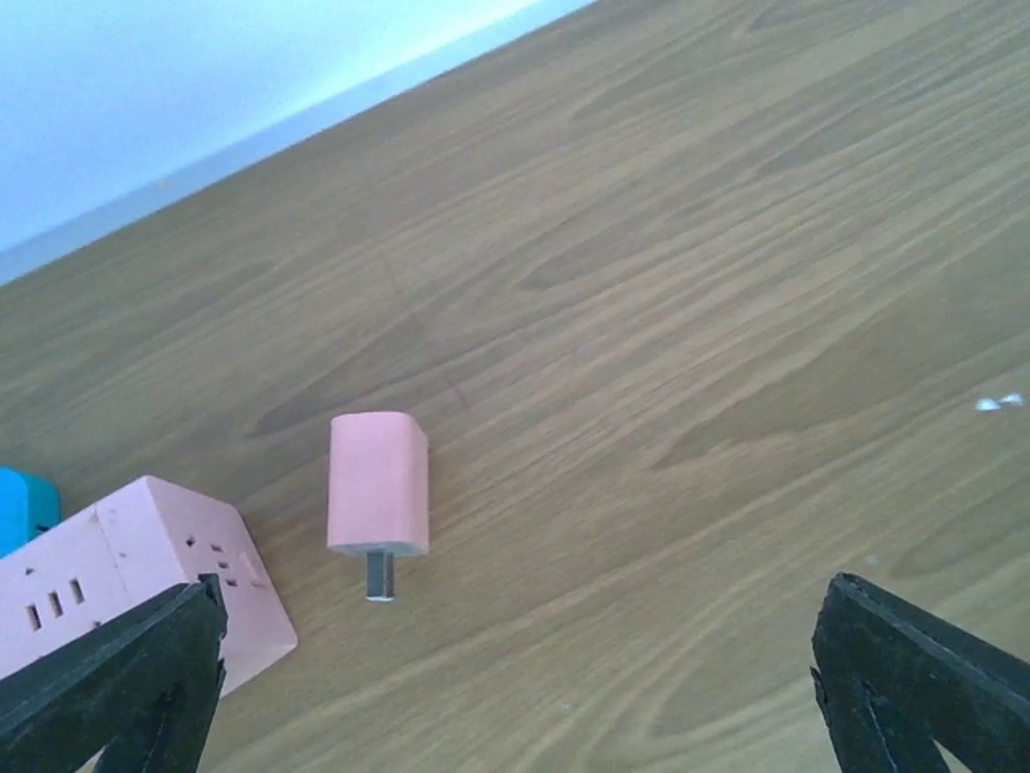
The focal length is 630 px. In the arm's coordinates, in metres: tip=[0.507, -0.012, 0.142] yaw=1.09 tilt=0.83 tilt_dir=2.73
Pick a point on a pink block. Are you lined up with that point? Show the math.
Pink block: at (155, 535)
Spot straight below the gripper: (545, 634)
Gap right in the picture ≈ -0.108 m
Gap up in the picture ≈ 0.026 m
Picture right, in the arm's axes = (cos(yaw), sin(yaw)) = (cos(1.09), sin(1.09)) = (0.462, 0.887)
Picture up, in the arm's axes = (-sin(yaw), cos(yaw)) = (-0.887, 0.462)
Move = gap right × picture right + gap up × picture up = -0.108 × (0.462, 0.887) + 0.026 × (-0.887, 0.462) = (-0.073, -0.084) m
New position = tip + move = (0.507, -0.012) + (-0.073, -0.084) = (0.434, -0.096) m
Length of the move = √((-0.073)² + (-0.084)²) = 0.111 m
Lined up (within 0.02 m)? 0.111 ≥ 0.02, so no
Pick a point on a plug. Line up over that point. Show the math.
Plug: at (377, 450)
Spot straight below the gripper: (545, 634)
Gap right in the picture ≈ -0.050 m
Gap up in the picture ≈ 0.054 m
Picture right, in the arm's axes = (cos(yaw), sin(yaw)) = (cos(1.09), sin(1.09)) = (0.462, 0.887)
Picture up, in the arm's axes = (-sin(yaw), cos(yaw)) = (-0.887, 0.462)
Move = gap right × picture right + gap up × picture up = -0.050 × (0.462, 0.887) + 0.054 × (-0.887, 0.462) = (-0.071, -0.019) m
New position = tip + move = (0.507, -0.012) + (-0.071, -0.019) = (0.436, -0.031) m
Length of the move = √((-0.071)² + (-0.019)²) = 0.073 m
Lined up before the move (within 0.02 m)? 0.073 ≥ 0.02, so no
